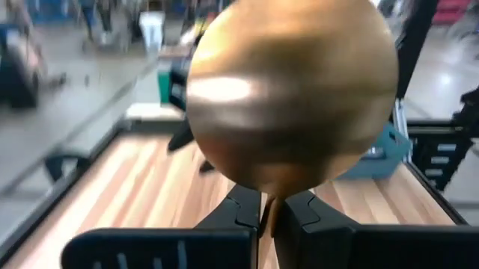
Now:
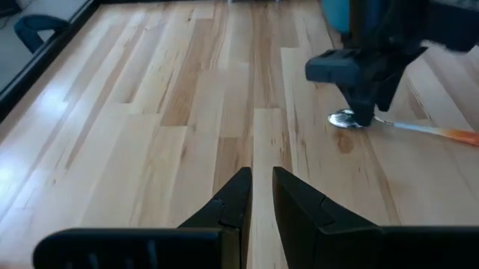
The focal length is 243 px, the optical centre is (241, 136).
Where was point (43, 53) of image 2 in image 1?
[63, 186]
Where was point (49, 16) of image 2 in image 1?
[76, 152]
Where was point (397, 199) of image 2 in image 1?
out of view
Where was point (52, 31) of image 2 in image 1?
[75, 163]
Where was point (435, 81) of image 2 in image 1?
hidden
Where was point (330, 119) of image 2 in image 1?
out of view
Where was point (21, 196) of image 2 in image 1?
out of view
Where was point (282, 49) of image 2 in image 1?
hidden
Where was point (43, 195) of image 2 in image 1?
out of view
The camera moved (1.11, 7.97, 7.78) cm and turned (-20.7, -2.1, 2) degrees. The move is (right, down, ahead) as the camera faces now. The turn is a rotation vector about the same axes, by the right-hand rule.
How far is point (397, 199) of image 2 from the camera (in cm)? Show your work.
Match in image 1: out of view, so can't triangulate
Depth by eye ≈ 24.4 cm
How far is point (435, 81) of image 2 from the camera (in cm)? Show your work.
Match in image 1: hidden, so can't triangulate
Depth by eye ≈ 34.3 cm
